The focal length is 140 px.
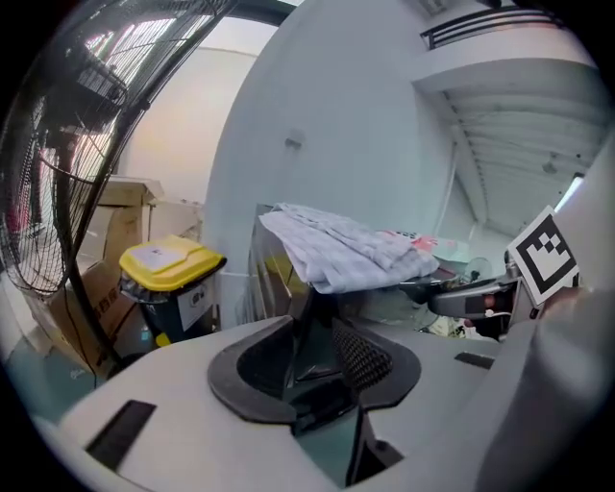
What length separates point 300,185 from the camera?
2.596 ft

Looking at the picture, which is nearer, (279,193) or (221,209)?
(221,209)

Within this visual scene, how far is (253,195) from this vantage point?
2.338 ft

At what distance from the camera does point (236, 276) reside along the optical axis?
2.050 ft

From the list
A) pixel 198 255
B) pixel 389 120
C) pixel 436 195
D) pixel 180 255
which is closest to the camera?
pixel 180 255

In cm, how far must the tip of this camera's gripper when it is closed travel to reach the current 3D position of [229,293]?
68.9

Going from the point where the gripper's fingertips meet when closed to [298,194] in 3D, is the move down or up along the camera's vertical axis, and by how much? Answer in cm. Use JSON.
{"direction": "up", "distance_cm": 34.9}

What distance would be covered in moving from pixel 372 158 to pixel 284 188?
2.201 ft

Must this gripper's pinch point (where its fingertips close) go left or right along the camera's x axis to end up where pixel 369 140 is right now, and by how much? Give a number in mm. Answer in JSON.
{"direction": "right", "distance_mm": 397}

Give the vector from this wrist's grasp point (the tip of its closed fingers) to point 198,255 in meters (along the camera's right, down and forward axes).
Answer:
(-0.509, -0.013, 0.443)

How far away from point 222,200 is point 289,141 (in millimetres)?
469

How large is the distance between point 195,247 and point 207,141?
0.758m

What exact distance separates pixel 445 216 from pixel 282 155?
2.735 metres

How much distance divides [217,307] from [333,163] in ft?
3.667

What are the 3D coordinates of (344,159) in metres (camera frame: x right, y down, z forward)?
(0.211, -0.551, 0.828)

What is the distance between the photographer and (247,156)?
62.7 cm

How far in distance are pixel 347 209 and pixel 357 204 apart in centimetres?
9.9

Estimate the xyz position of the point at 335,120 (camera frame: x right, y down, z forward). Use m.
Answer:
(0.150, -0.760, 0.712)

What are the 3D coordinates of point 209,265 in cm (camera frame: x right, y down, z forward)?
(-44.0, 8.5, 55.0)

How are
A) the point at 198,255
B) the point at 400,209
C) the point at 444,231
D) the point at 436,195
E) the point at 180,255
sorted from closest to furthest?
the point at 180,255 < the point at 198,255 < the point at 400,209 < the point at 436,195 < the point at 444,231

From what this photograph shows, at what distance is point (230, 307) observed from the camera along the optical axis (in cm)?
66.1

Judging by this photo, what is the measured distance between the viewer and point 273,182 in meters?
0.728

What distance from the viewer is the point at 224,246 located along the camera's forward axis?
2.420 ft

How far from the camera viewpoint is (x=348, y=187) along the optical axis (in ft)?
2.992

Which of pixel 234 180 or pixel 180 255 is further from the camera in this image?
pixel 234 180

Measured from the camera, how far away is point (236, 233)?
0.744 meters

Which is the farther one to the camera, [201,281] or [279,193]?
[279,193]
